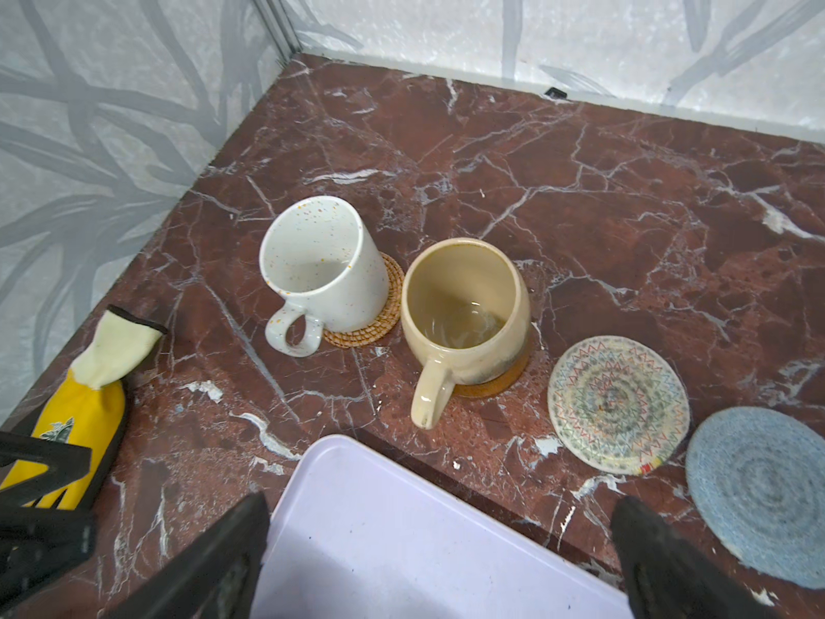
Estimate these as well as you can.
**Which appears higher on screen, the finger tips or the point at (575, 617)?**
the finger tips

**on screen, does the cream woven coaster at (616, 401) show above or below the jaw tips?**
above

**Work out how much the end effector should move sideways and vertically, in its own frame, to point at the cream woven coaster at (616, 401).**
right: 5.8 inches, down: 4.0 inches

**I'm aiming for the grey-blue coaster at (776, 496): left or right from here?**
right

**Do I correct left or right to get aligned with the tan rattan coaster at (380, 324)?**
left

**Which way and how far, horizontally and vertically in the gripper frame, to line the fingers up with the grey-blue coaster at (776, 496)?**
right: 9.5 inches, down: 5.2 inches

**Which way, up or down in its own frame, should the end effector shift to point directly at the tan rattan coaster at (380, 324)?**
down

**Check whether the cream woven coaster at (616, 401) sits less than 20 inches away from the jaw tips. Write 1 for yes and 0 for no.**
1

